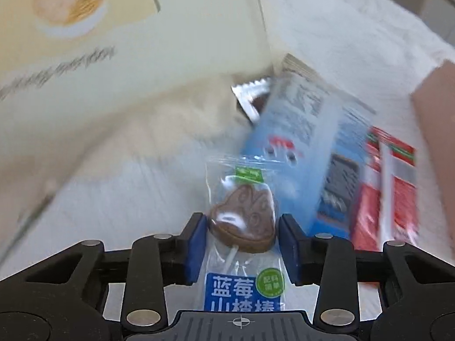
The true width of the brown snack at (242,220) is 1.1 in.
